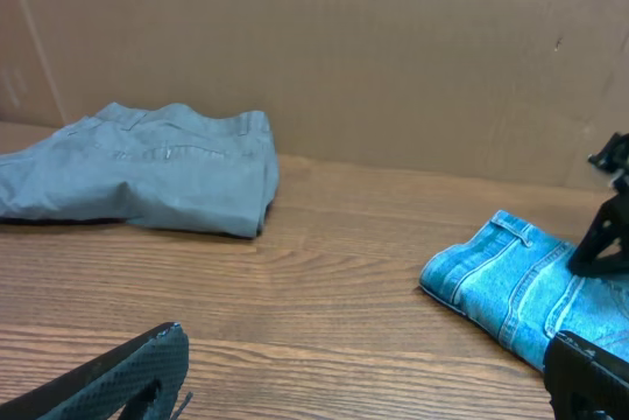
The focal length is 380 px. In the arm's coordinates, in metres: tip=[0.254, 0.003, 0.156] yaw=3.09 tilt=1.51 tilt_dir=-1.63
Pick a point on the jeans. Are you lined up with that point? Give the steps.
Jeans: at (543, 293)
Spot straight below the gripper: below the picture
Gap right in the picture ≈ 0.183 m
Gap up in the picture ≈ 0.199 m
Picture right, in the arm's axes = (cos(yaw), sin(yaw)) = (cos(3.09), sin(3.09)) = (-0.999, 0.052)
Picture up, in the arm's axes = (-sin(yaw), cos(yaw)) = (-0.052, -0.999)
Move = gap right × picture right + gap up × picture up = 0.183 × (-0.999, 0.052) + 0.199 × (-0.052, -0.999) = (-0.193, -0.189) m
Target = tip + move = (0.254, 0.003) + (-0.193, -0.189) = (0.061, -0.186) m
Length of the move = √((-0.193)² + (-0.189)²) = 0.270 m
Lined up (within 0.02 m)? 0.270 ≥ 0.02, so no
